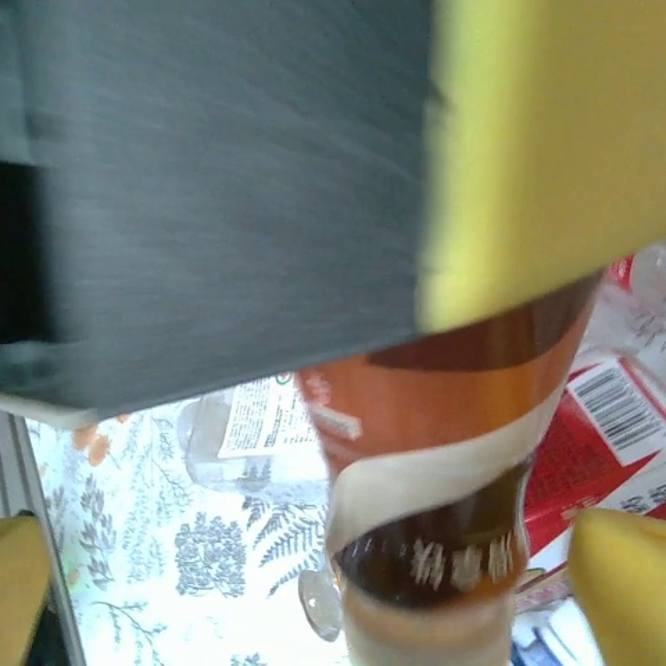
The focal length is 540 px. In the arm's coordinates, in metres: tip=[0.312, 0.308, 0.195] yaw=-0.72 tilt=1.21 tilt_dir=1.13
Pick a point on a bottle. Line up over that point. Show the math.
Bottle: at (249, 436)
Where the gripper would land: (307, 539)
Error right in the image ≈ -0.124 m
Error up in the image ≈ 0.113 m
Image right, in the arm's axes = (cos(yaw), sin(yaw)) = (cos(-0.72), sin(-0.72)) = (0.752, -0.659)
Image up, in the arm's axes = (-sin(yaw), cos(yaw)) = (0.659, 0.752)
Move = error right × image right + error up × image up = -0.124 × (0.752, -0.659) + 0.113 × (0.659, 0.752) = (-0.019, 0.167) m
New position = tip + move = (0.312, 0.308) + (-0.019, 0.167) = (0.293, 0.475) m
Distance to move = √((-0.019)² + 0.167²) = 0.168 m
Lined up before moving (within 0.02 m)? 0.168 ≥ 0.02, so no
